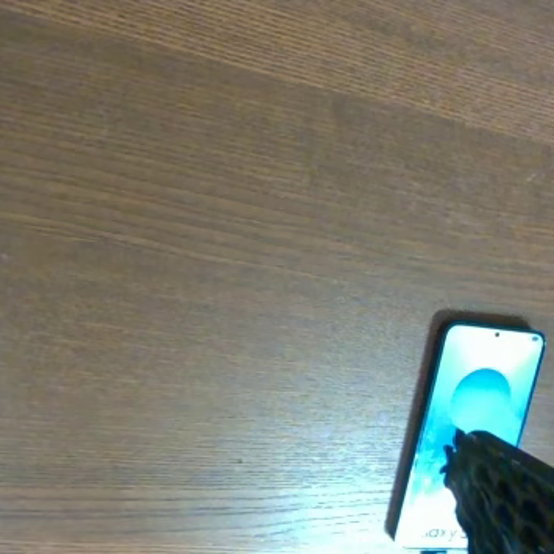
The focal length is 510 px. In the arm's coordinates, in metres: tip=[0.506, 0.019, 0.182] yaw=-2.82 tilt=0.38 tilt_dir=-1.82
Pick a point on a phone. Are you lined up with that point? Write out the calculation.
Phone: pixel (490, 356)
Going straight down, the gripper lands at: (151, 288)
Gap right in the image ~ 0.213 m
Gap up in the image ~ -0.049 m
Image right, in the arm's axes = (cos(yaw), sin(yaw)) = (cos(-2.82), sin(-2.82)) = (-0.949, -0.316)
Image up, in the arm's axes = (-sin(yaw), cos(yaw)) = (0.316, -0.949)
Move = gap right * image right + gap up * image up = 0.213 * (-0.949, -0.316) + (-0.049) * (0.316, -0.949) = (-0.218, -0.021) m
Goal = tip + move = (0.506, 0.019) + (-0.218, -0.021) = (0.288, -0.002) m
Distance to move = sqrt((-0.218)**2 + (-0.021)**2) = 0.219 m
Lined up (within 0.02 m)? 0.219 >= 0.02, so no
